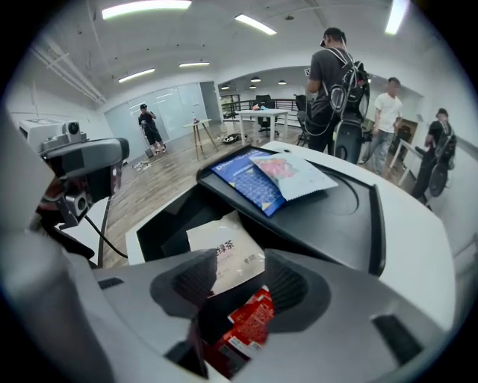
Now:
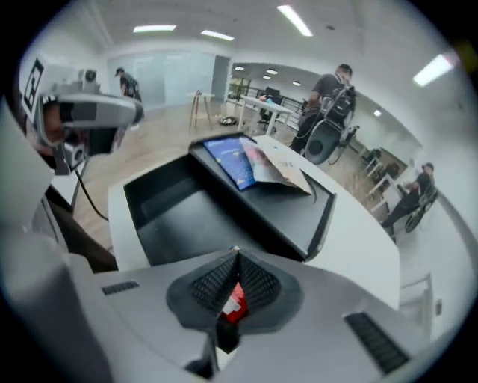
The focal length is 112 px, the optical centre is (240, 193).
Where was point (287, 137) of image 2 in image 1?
[292, 136]
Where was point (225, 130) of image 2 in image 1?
[231, 147]
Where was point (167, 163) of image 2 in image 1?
[177, 200]
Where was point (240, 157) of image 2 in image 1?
[256, 173]
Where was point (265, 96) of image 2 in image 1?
[258, 105]
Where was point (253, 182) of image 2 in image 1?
[283, 202]
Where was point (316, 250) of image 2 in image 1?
[379, 269]
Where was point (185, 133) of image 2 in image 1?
[194, 161]
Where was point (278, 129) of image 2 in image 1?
[280, 131]
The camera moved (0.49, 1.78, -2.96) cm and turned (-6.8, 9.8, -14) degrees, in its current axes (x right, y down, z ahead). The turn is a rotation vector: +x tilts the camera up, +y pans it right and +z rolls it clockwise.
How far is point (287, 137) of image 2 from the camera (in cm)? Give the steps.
Match in image 1: (292, 136)
Lens distortion: too large to triangulate
Estimated depth ≈ 279.6 cm
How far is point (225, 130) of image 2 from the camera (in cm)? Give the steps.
Match in image 1: (231, 147)
Lens distortion: too large to triangulate
Estimated depth ≈ 227.2 cm
